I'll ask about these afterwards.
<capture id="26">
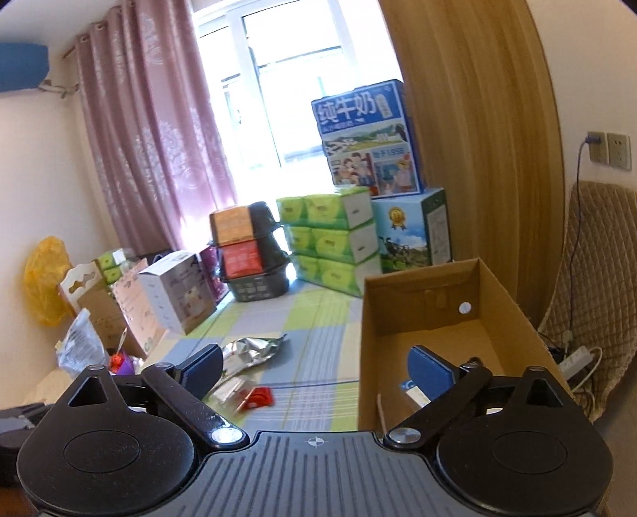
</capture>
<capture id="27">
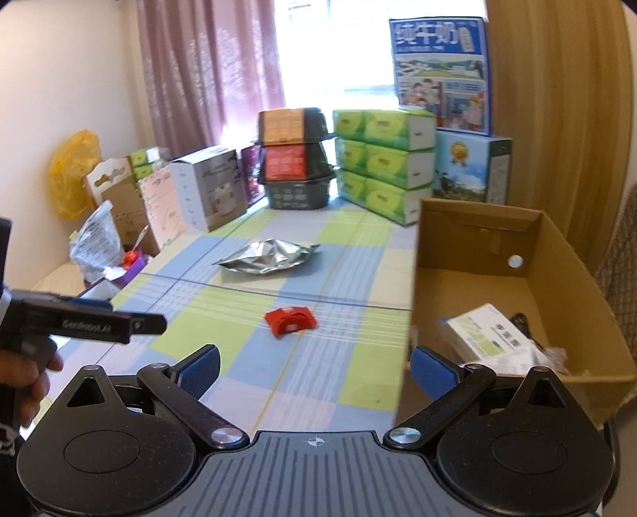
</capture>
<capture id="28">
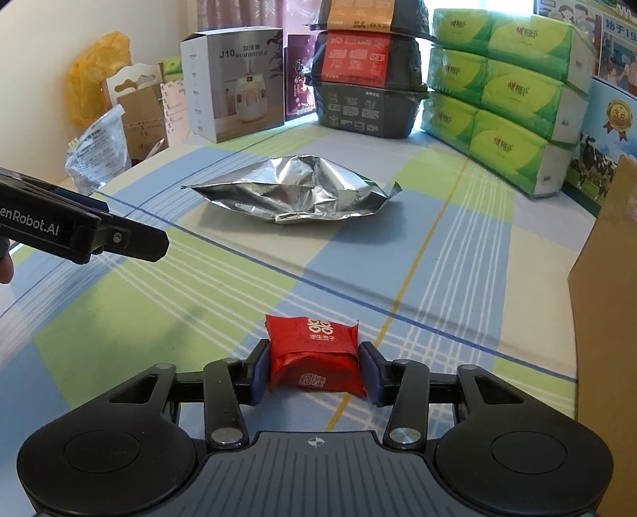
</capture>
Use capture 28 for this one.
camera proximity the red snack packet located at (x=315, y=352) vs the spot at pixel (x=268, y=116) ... The red snack packet located at (x=315, y=352).
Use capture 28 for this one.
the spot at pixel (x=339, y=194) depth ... 23.8 centimeters.
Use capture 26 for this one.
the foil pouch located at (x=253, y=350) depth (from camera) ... 56.5 centimeters.
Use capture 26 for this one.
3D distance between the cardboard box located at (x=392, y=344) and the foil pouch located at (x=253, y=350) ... 26.4 centimeters.
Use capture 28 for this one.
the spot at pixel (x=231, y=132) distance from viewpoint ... 44.1 centimeters.
